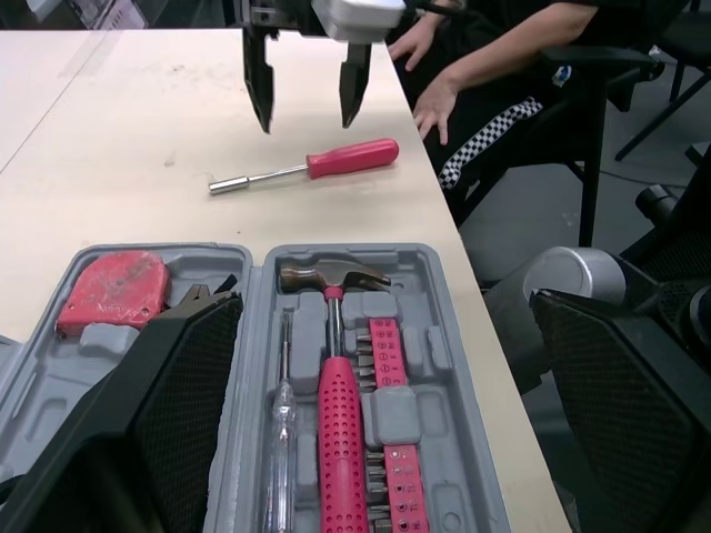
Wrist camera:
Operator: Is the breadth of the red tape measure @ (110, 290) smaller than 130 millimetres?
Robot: Yes.
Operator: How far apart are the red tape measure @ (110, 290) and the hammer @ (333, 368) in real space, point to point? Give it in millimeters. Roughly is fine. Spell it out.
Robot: One hundred forty-eight millimetres.
